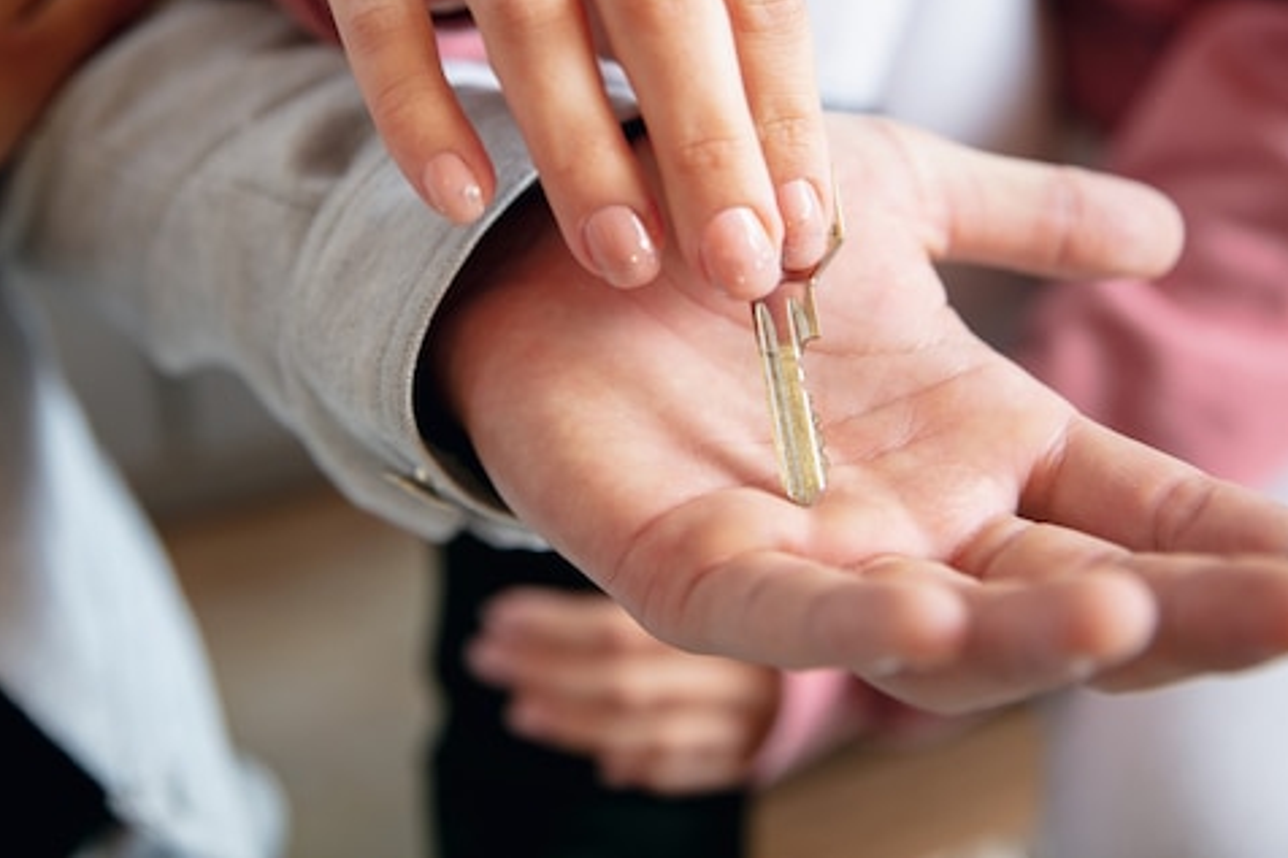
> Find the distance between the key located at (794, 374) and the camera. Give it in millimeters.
461 millimetres
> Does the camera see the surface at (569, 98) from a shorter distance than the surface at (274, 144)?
Yes
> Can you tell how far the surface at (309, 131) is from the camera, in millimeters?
534 millimetres
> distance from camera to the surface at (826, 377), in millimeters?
479 millimetres
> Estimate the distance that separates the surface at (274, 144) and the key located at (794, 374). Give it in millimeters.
138 millimetres
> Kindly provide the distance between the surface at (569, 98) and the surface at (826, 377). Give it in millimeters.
76 millimetres
